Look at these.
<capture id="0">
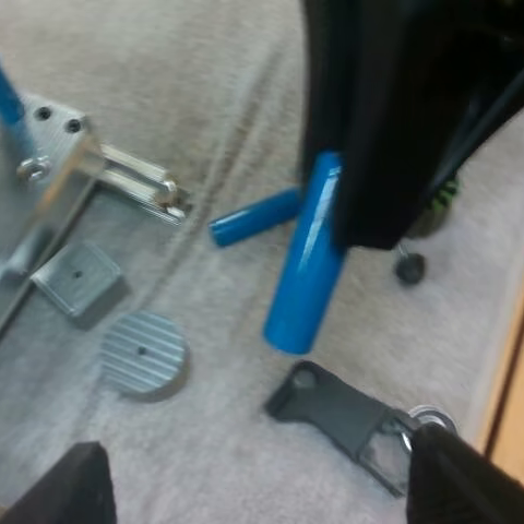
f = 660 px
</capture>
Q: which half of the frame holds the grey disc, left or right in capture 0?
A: left
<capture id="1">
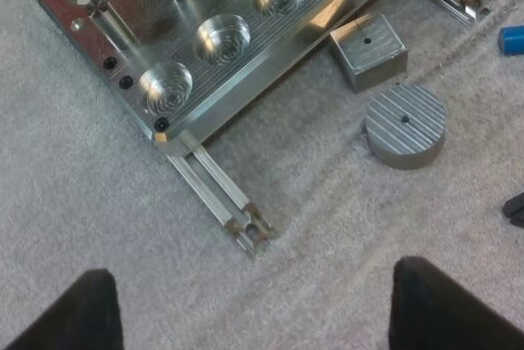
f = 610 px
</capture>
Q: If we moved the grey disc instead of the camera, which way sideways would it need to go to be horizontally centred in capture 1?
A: left
